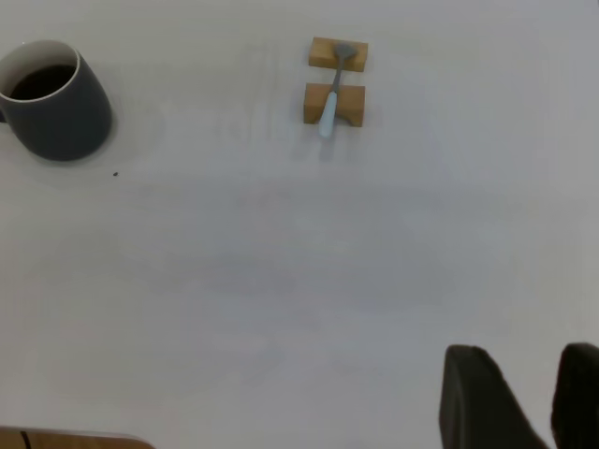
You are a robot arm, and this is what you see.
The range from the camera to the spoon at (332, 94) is 57 cm.
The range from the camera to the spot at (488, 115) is 58 cm.
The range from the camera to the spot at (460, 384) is 10 cm.
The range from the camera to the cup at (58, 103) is 51 cm.
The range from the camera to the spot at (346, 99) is 57 cm.
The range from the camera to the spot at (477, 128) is 58 cm.
